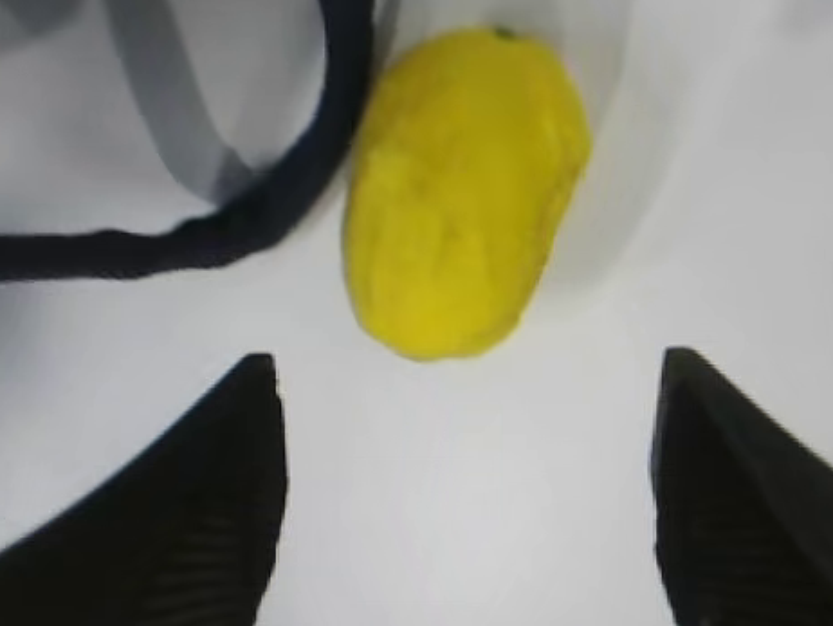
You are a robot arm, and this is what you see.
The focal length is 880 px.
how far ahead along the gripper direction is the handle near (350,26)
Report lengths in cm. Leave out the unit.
13.5
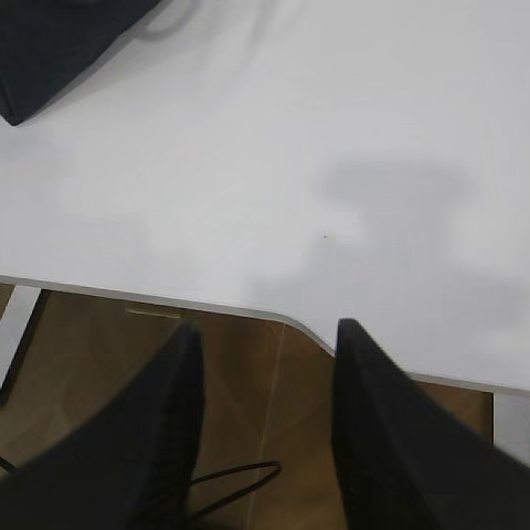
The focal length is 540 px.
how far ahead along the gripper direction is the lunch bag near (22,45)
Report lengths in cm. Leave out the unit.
33.0
